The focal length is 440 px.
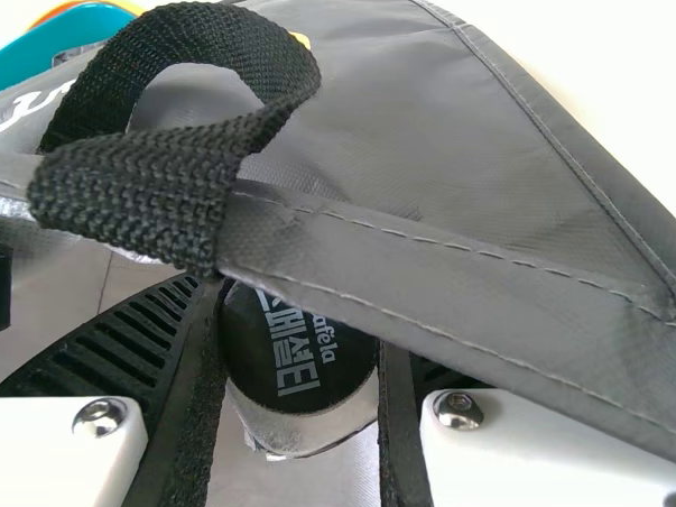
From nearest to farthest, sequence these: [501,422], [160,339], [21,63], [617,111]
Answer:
1. [501,422]
2. [160,339]
3. [617,111]
4. [21,63]

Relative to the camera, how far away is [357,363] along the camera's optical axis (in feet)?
0.339

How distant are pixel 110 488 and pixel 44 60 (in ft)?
2.159

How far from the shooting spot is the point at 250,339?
10.6cm

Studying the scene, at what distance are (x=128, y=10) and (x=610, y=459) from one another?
0.635 meters

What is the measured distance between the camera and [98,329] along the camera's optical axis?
88mm

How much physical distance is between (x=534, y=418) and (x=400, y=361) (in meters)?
0.025

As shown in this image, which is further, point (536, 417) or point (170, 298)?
point (170, 298)

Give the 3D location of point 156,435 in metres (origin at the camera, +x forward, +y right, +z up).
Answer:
(0.067, -0.028, -0.028)

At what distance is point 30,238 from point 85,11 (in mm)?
579

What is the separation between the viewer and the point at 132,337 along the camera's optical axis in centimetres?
8.8

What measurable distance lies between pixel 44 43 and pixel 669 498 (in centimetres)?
69.2

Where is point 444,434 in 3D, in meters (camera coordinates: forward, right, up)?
(0.061, 0.015, -0.025)

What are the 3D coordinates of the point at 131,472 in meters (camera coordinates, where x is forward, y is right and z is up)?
(0.060, -0.028, -0.030)

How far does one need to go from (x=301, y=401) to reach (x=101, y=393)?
0.139 feet

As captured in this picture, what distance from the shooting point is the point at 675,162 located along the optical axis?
0.943ft

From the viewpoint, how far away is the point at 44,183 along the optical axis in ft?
0.216

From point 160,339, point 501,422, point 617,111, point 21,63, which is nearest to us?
point 501,422

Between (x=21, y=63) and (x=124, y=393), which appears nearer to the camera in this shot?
(x=124, y=393)

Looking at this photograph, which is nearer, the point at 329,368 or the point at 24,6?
the point at 329,368

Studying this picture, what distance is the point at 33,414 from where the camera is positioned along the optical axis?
0.063m

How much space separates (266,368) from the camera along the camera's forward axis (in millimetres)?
103

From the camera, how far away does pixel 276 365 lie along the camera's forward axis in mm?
103
